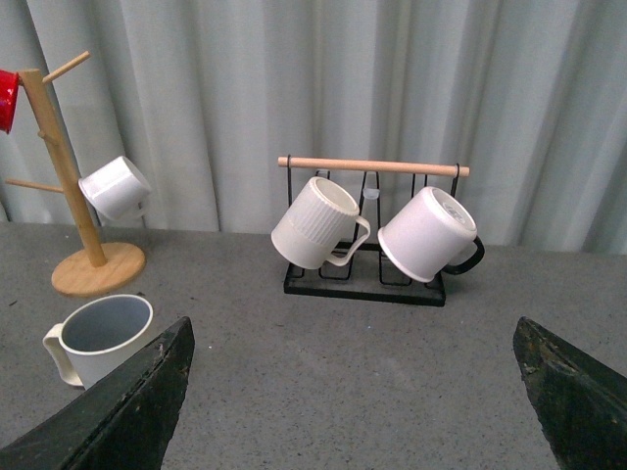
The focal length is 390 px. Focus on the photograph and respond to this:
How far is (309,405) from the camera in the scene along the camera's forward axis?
1.312 ft

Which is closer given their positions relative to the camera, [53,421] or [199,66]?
[53,421]

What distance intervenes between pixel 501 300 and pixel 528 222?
220mm

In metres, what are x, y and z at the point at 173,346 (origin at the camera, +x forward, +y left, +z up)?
(0.085, 0.031, -0.023)

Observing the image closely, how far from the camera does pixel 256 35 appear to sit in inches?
20.85

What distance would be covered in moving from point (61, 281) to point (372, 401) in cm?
47.3

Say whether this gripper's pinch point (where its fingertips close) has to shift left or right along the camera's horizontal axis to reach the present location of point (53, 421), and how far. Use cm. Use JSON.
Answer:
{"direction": "left", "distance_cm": 5.1}

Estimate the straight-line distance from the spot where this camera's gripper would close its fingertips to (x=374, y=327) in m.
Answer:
0.41

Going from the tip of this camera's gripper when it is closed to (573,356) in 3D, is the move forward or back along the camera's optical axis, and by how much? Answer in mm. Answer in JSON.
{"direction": "back", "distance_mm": 20}

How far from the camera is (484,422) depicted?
0.38 m

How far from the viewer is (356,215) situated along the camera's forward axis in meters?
0.48

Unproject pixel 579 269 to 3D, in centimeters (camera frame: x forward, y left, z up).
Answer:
(61.6, -42.2, -4.8)

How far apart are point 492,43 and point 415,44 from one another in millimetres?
109

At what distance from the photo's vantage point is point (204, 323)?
1.654 ft

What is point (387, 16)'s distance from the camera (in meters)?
0.52

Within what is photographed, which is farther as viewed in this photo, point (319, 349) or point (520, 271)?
point (520, 271)

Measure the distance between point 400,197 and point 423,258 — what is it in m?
0.14

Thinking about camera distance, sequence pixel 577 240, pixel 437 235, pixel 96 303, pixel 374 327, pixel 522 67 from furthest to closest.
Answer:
pixel 577 240
pixel 522 67
pixel 374 327
pixel 437 235
pixel 96 303

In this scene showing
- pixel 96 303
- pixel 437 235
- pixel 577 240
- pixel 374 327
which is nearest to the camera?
pixel 96 303

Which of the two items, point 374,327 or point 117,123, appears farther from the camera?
point 117,123

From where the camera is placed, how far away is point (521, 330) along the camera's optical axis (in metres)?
0.10

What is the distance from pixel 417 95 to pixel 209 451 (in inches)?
21.53

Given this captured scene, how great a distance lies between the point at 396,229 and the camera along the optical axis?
48.1cm

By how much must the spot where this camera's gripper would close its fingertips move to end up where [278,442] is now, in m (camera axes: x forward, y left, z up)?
(0.265, 0.041, -0.168)

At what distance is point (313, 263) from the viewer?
0.51 meters

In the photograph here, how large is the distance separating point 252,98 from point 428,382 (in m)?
0.46

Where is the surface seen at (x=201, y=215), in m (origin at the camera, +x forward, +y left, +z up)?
(0.701, 0.203, 0.043)
